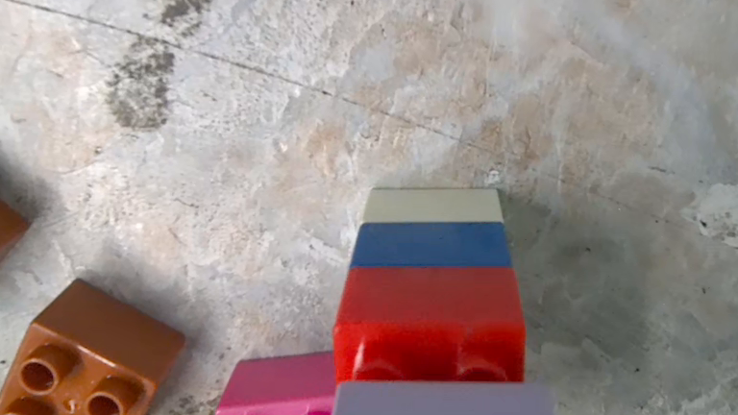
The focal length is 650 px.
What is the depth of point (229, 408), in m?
0.155
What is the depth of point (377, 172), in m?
0.157
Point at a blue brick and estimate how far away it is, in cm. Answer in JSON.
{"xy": [390, 244], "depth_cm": 13.4}
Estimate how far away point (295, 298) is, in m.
0.167
